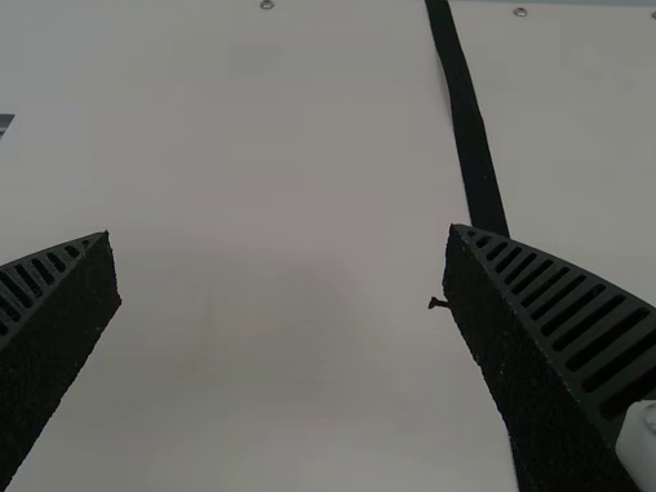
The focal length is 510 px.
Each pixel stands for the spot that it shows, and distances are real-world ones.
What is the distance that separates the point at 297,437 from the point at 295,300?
82mm

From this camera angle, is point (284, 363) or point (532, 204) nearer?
point (284, 363)

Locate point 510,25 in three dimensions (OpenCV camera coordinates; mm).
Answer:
(179, -217, 500)

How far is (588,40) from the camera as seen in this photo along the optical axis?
1.601ft

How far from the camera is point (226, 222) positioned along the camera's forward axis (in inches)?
13.64

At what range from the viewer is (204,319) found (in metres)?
0.302

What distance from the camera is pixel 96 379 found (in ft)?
0.913

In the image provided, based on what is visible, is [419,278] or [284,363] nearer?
[284,363]

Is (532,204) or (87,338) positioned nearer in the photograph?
(87,338)

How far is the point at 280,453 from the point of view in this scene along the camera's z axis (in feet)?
0.848

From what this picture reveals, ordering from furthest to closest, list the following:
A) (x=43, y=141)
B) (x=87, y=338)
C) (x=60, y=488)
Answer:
(x=43, y=141) → (x=60, y=488) → (x=87, y=338)

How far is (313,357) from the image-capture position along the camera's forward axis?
29.1cm

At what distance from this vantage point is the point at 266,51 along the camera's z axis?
0.466 meters

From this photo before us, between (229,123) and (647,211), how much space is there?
12.50 inches

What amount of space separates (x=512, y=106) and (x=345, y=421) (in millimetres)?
299

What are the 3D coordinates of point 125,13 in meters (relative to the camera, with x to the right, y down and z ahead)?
(-0.203, -0.233, 0.500)

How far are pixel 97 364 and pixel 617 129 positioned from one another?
42.0 cm

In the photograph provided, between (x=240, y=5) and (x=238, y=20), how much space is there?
1.11 inches

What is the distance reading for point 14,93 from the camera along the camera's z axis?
0.422 metres

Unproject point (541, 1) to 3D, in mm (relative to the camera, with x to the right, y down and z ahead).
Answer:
(234, -268, 560)

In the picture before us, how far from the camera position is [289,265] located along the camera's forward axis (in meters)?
0.327

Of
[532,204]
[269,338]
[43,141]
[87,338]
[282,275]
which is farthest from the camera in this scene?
[43,141]

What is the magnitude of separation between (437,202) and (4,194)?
31.0 centimetres
